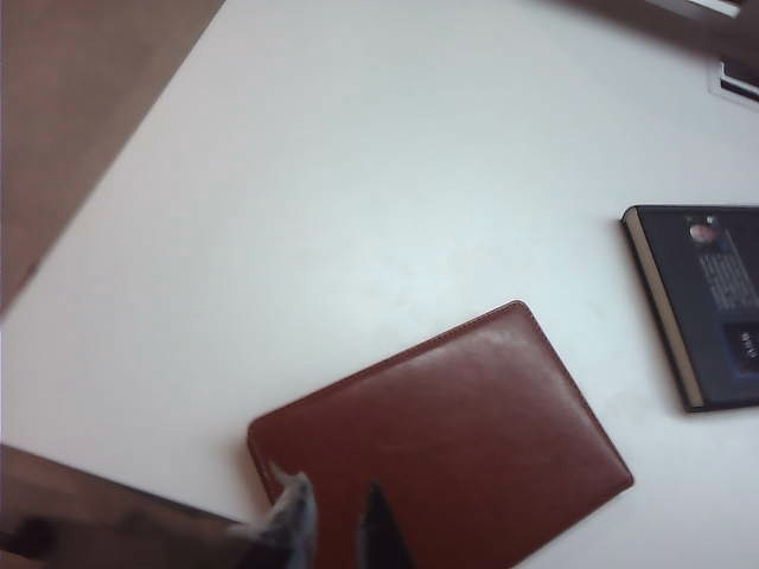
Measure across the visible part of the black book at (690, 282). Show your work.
Actual span: about 18.4 cm
Edges: (690, 205), (690, 411)
Span in the image = 411 - 205 = 206 px
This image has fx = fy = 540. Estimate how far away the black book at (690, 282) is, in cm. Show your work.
Distance = focal length * actual span / span in the image = 540 * 18.4 / 206 = 48.2 cm
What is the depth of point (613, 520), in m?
0.372
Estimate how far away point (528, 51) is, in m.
0.574
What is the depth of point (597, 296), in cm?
45.1
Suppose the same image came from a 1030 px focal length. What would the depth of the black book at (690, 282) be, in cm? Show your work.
Distance = focal length * actual span / span in the image = 1030 * 18.4 / 206 = 92.0 cm
